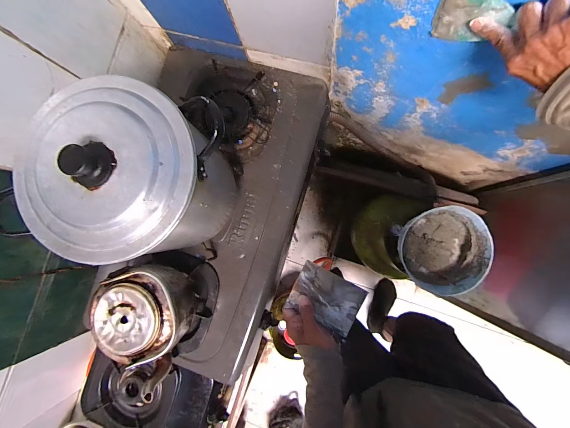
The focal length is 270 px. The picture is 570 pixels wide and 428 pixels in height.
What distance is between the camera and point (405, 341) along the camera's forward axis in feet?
2.40

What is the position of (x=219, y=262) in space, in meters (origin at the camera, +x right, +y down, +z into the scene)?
(-0.150, 0.112, 0.627)

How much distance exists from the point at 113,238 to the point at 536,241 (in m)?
0.98

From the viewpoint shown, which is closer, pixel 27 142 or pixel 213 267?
pixel 27 142

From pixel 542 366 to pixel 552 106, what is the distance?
1565 mm

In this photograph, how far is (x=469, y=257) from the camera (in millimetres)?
616

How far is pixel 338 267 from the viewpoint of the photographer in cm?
134.7

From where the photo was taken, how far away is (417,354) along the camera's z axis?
0.67 m

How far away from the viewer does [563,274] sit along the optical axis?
648 millimetres

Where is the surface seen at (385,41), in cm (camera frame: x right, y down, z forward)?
(17.4, -29.8, 47.3)

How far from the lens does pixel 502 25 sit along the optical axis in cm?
35.4

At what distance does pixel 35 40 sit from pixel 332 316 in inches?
26.53

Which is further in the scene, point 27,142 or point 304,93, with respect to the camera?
point 304,93

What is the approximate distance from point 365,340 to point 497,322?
33.0 centimetres

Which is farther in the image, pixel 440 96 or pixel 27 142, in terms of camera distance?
pixel 440 96

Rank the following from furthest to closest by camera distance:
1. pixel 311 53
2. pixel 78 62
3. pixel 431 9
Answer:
pixel 311 53
pixel 78 62
pixel 431 9

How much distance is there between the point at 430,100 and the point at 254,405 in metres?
1.53

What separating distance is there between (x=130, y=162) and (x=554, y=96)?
1.640 feet

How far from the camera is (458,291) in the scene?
0.59m

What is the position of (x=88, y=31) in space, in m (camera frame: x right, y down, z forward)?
(-0.369, -0.344, 0.515)

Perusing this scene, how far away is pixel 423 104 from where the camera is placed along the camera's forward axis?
62.1cm

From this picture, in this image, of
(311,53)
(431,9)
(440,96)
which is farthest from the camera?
(311,53)

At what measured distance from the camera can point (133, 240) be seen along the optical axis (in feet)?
1.12
